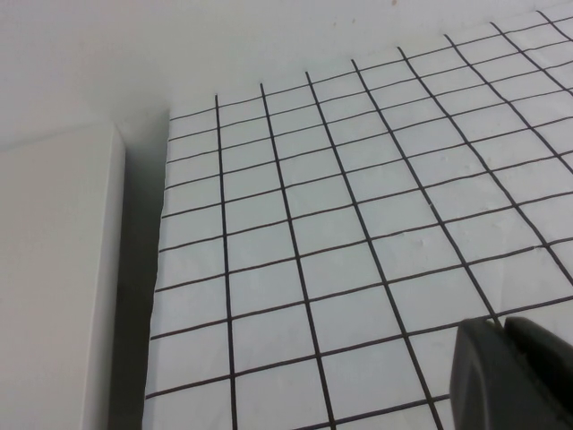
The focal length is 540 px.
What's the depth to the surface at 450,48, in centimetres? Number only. 32.9
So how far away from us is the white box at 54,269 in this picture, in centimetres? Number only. 25.5
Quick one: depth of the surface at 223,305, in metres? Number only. 0.232
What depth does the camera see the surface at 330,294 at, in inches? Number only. 9.0
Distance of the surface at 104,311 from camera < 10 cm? no
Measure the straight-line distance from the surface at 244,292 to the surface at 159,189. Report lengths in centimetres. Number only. 16.9
